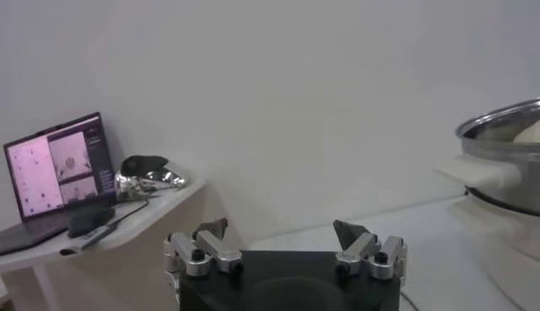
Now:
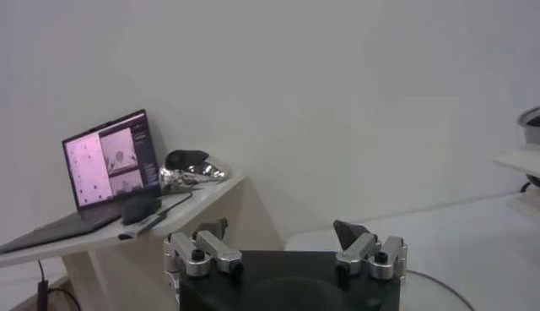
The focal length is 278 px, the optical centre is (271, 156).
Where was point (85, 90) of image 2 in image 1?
[31, 91]
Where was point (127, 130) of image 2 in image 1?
[80, 134]
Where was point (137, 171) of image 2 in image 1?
[91, 177]
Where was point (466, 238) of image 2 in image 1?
[416, 240]
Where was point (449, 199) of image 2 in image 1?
[403, 203]
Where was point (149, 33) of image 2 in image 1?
[104, 32]
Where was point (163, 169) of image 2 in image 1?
[119, 175]
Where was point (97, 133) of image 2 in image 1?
[45, 137]
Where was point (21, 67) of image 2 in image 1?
out of view
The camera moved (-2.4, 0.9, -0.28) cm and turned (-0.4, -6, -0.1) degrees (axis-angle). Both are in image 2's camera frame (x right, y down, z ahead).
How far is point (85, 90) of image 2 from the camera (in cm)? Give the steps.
Same point in image 1: (31, 91)
Lens distortion: small
Corrected for the turn = (31, 91) rotated by (0.4, 6, 0.1) degrees = (78, 94)
Shift in x = 78 - 85 = -7 px, too small to triangulate
Depth by eye ≈ 89.4 cm
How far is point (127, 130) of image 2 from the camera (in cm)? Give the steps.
Same point in image 1: (80, 134)
Lens distortion: small
Corrected for the turn = (80, 134) rotated by (0.4, 6, 0.1) degrees = (120, 133)
Shift in x = 120 - 127 = -7 px, too small to triangulate
Depth by eye ≈ 84.7 cm
